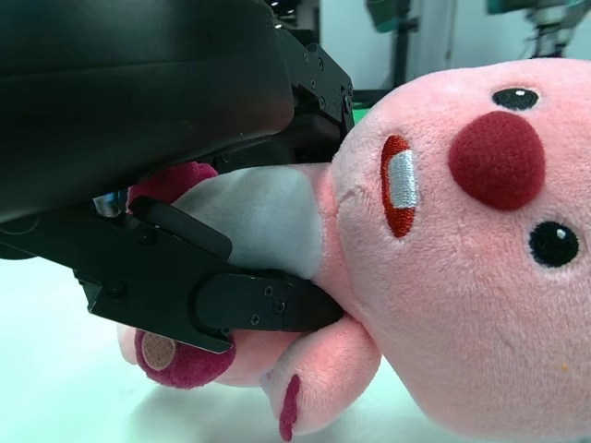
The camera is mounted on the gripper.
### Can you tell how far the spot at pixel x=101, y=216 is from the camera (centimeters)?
7.4 cm

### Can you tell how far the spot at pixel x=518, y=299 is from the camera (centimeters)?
7.5 cm

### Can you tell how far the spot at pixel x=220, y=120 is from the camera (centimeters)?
7.2 cm

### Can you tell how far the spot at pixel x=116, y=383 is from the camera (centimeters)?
23.3 cm

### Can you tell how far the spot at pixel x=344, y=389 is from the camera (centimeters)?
9.8 cm

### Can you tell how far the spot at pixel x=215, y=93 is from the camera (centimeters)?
6.9 cm

